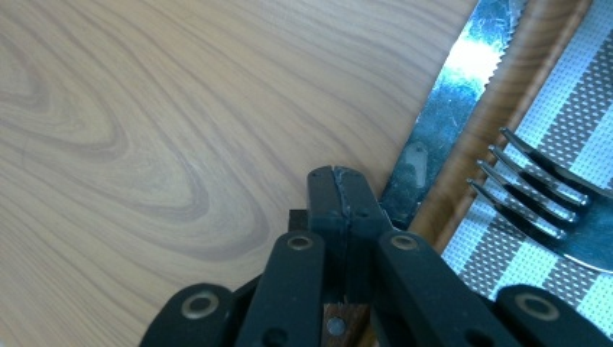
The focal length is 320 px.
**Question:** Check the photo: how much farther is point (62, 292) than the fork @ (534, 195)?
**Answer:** 3.8 centimetres.

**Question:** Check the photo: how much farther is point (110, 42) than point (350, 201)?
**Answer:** 5.7 centimetres.

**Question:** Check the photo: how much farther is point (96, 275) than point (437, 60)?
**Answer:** 2.9 centimetres.

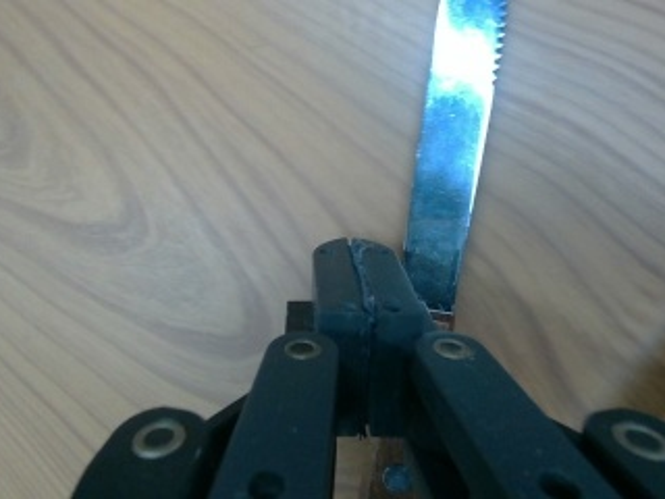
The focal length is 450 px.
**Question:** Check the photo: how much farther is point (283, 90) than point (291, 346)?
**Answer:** 4.8 centimetres.

